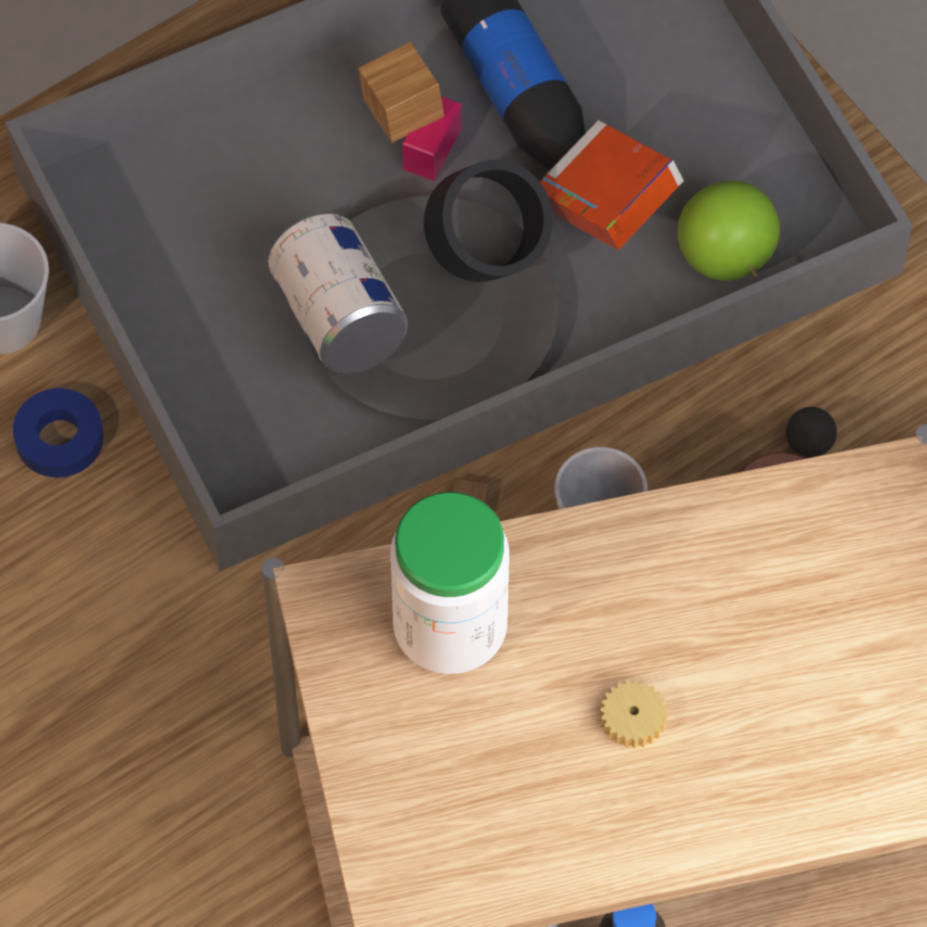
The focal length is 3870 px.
How far off is the can located at x=337, y=293 from whoever took this picture?
A) 16.7 feet B) 9.7 feet
B
In this picture, how far from the camera is the bottle located at x=517, y=76?
A) 43.2 feet B) 10.2 feet C) 21.0 feet
B
Where along the depth axis is the ball located at x=811, y=432, counting from the camera?
A) 2.0 feet B) 9.8 feet C) 5.8 feet D) 3.4 feet
B
What depth does the camera see the block located at x=432, y=142 at?
A) 10.2 feet B) 2.5 feet C) 5.0 feet
A
The spot at x=302, y=31 — depth?
A) 21.5 feet B) 10.3 feet C) 5.0 feet D) 2.4 feet
B
What's the distance from my viewpoint to the spot at x=468, y=456?
A) 2.3 feet B) 4.8 feet C) 1.1 feet D) 9.9 feet
D
How far would I have to move to get from the can located at x=337, y=293 to the ball located at x=811, y=432 in a straight line?
A) 1.2 feet B) 2.6 feet C) 11.4 feet D) 5.4 feet
A
